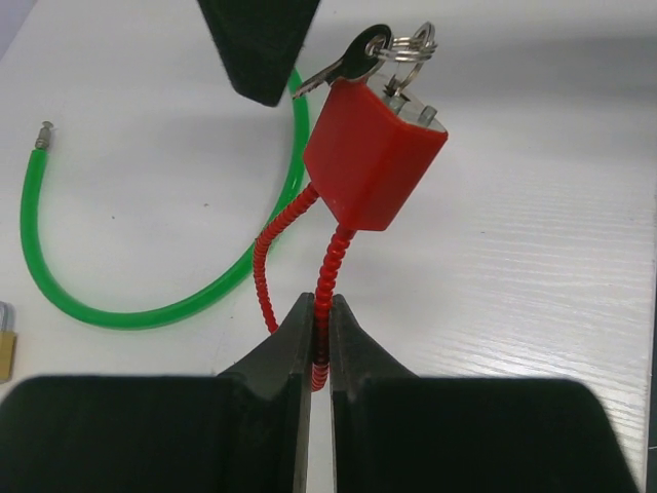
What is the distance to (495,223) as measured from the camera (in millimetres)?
237

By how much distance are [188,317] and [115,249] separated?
102mm

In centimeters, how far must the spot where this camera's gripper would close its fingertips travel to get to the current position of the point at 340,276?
10.7

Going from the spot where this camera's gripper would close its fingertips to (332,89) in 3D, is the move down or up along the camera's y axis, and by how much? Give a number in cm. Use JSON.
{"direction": "up", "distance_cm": 5.9}

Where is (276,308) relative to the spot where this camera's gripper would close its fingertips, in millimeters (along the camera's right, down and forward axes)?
(-32, 19, 113)

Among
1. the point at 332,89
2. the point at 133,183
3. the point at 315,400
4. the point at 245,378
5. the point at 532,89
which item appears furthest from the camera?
the point at 133,183

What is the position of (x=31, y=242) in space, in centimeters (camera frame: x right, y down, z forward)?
(-26.9, -0.8, 35.3)

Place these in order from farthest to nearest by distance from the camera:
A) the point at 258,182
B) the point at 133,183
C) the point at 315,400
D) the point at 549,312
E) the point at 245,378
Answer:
1. the point at 133,183
2. the point at 258,182
3. the point at 315,400
4. the point at 549,312
5. the point at 245,378

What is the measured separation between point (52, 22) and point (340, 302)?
59.5 centimetres

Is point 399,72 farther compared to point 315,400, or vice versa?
point 315,400

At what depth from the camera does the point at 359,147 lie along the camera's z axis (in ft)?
0.30

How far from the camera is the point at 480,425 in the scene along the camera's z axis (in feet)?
0.10

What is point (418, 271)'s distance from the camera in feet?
0.79

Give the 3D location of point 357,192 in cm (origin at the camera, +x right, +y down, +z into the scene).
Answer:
(0.6, -1.4, 9.2)

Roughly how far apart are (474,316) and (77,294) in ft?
1.00

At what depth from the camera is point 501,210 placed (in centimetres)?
23.9

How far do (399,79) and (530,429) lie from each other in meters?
0.08

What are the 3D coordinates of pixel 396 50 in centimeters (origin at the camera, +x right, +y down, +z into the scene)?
(1.4, -4.2, 8.2)

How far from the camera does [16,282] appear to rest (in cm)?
35.1

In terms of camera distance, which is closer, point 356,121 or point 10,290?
point 356,121

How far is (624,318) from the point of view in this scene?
20.0 cm

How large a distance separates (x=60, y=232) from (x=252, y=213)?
0.645ft

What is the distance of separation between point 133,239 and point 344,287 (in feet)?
0.61

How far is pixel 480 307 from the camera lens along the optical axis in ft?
0.73

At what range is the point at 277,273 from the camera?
0.27m

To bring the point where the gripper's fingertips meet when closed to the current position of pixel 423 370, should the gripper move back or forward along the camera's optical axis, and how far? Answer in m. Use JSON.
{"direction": "forward", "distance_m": 0.072}
